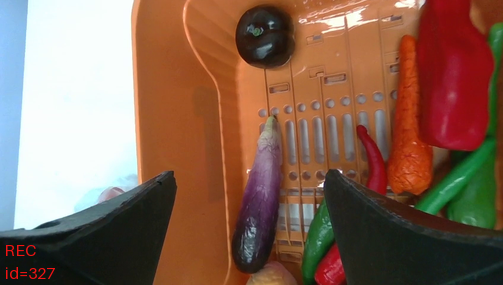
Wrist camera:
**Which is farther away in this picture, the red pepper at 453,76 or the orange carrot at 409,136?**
the orange carrot

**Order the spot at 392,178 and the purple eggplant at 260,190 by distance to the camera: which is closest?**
the spot at 392,178

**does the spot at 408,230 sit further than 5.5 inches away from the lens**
no

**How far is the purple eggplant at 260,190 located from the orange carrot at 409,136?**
5.7 inches

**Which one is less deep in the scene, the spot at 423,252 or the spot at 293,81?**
the spot at 423,252

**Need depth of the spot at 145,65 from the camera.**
8.1 inches

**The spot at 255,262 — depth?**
10.2 inches

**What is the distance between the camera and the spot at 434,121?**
7.6 inches

